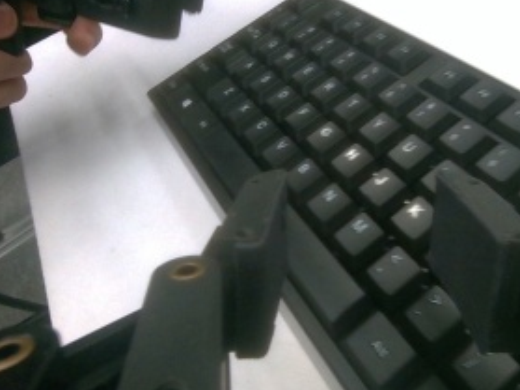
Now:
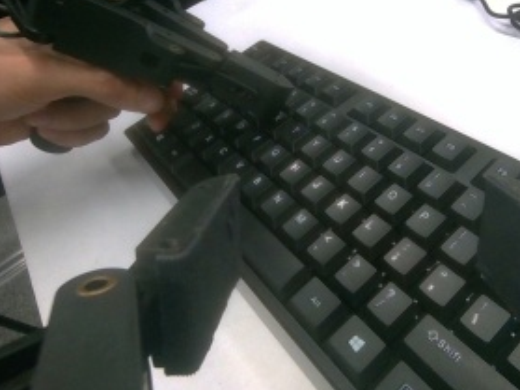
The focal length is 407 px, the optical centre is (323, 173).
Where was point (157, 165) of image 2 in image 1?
[182, 136]
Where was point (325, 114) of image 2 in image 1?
[391, 85]
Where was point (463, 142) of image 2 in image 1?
out of view
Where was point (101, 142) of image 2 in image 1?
[119, 105]
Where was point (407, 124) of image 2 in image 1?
[502, 103]
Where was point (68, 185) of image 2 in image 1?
[84, 151]
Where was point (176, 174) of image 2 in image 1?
[204, 150]
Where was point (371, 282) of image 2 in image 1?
[457, 328]
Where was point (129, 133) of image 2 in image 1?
[152, 96]
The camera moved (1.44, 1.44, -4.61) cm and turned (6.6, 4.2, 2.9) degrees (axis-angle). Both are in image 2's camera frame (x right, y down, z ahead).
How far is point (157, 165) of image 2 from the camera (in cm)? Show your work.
Match in image 1: (182, 136)
Lens distortion: small
Corrected for the turn = (182, 136) rotated by (-6.6, -4.2, -2.9) degrees = (148, 191)
Shift in y = 191 − 165 = 26 px
Pixels from centre = 191 − 173 = 18 px
Depth = (focal length × move down − pixels from centre × move ahead) / shift = (407 × 1.44 − 18 × (-4.61)) / 26 = (586.08 − (-82.98)) / 26 = 669.06 / 26 = 25.7 cm
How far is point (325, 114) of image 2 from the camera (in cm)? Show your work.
Match in image 1: (391, 85)
Lens distortion: small
Corrected for the turn = (391, 85) rotated by (-6.6, -4.2, -2.9) degrees = (356, 131)
Shift in x = 356 − 325 = 31 px
Pixels from centre = 356 − 323 = 33 px
Depth = (focal length × move right − pixels from centre × move ahead) / shift = (407 × 1.44 − 33 × (-4.61)) / 31 = (586.08 − (-152.13)) / 31 = 738.21 / 31 = 23.8 cm
